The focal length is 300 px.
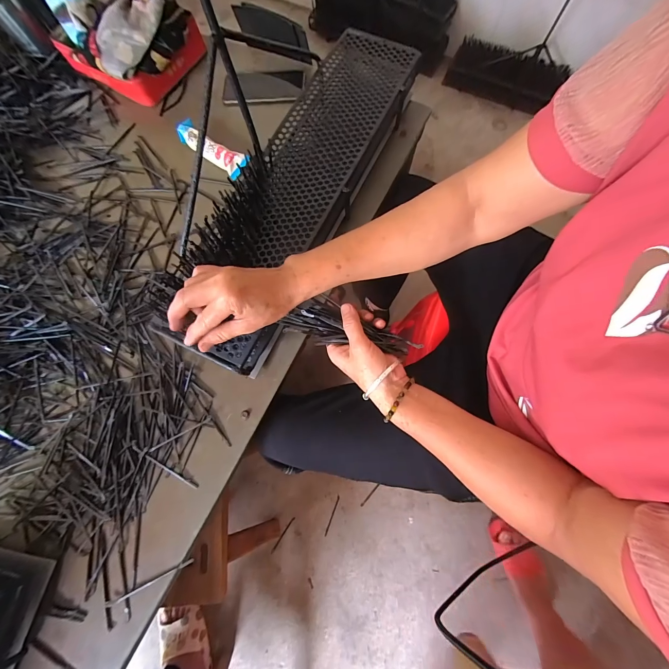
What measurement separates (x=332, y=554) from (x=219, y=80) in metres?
1.17

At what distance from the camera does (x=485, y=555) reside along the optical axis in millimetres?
850

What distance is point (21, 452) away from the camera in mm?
447

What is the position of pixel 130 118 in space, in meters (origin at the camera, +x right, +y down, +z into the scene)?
(-0.418, -0.444, 0.625)

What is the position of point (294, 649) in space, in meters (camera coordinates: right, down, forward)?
(-0.107, 0.850, 0.821)

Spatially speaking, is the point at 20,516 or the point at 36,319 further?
the point at 36,319

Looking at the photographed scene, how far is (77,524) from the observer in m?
0.41

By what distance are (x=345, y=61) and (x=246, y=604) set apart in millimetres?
1283

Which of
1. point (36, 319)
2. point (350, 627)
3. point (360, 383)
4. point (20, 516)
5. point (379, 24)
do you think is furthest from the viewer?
point (379, 24)

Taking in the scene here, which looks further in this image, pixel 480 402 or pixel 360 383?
pixel 480 402

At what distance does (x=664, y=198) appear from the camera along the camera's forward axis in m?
0.19

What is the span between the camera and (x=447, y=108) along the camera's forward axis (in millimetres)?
1336

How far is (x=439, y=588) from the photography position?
0.83 m

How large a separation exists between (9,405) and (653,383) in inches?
29.31

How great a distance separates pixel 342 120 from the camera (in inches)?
19.08

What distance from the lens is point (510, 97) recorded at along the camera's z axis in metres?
1.33

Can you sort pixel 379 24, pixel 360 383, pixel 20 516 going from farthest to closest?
pixel 379 24 → pixel 20 516 → pixel 360 383

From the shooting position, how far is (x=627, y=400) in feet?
0.64

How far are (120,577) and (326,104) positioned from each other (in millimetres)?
740

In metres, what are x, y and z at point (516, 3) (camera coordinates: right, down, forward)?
(0.779, -1.416, 1.305)

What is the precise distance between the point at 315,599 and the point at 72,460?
0.76 metres

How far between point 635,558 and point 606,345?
0.14 meters
